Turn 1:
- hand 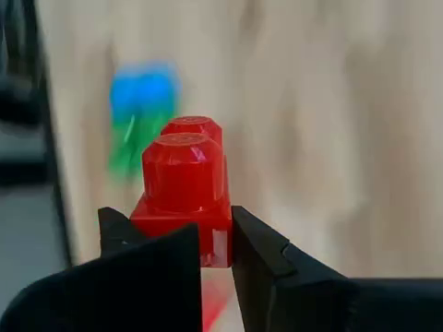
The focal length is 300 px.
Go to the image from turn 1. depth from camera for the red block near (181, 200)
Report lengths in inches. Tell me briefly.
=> The red block near (181, 200) sits 3.7 inches from the camera.
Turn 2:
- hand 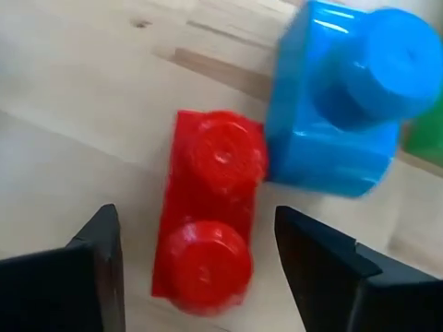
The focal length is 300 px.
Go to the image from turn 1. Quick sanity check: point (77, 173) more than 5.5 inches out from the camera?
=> Yes
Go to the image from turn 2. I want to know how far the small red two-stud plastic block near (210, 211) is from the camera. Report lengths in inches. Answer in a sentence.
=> Looking through the camera, the small red two-stud plastic block near (210, 211) is about 3.5 inches away.
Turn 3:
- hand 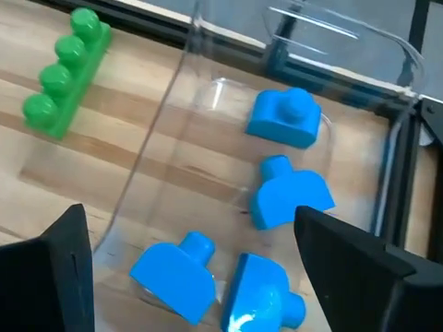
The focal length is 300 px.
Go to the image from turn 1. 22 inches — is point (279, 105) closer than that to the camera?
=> Yes
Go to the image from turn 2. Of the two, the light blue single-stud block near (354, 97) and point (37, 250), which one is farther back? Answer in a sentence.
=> Between the light blue single-stud block near (354, 97) and point (37, 250), the object deeper in the scene is point (37, 250).
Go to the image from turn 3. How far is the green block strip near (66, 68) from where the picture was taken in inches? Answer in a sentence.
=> In camera coordinates, the green block strip near (66, 68) has a depth of 10.6 inches.
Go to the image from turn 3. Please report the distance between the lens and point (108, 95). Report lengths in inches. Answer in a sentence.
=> The estimated depth of point (108, 95) from the camera is 11.6 inches.
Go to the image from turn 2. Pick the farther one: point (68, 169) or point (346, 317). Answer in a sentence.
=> Between point (346, 317) and point (68, 169), the one that lies farther from the camera is point (68, 169).
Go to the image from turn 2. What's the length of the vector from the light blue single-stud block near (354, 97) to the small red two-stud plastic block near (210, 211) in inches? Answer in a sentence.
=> Going straight from the light blue single-stud block near (354, 97) to the small red two-stud plastic block near (210, 211) covers 1.9 inches.
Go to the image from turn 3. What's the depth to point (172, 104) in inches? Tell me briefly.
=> The range from the camera to point (172, 104) is 11.9 inches.
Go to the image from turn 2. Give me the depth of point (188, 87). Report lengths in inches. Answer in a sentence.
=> As far as I can tell, point (188, 87) is 4.7 inches from the camera.
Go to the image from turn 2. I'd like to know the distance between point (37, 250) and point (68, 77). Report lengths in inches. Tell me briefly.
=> distance from point (37, 250) to point (68, 77) is roughly 2.7 inches
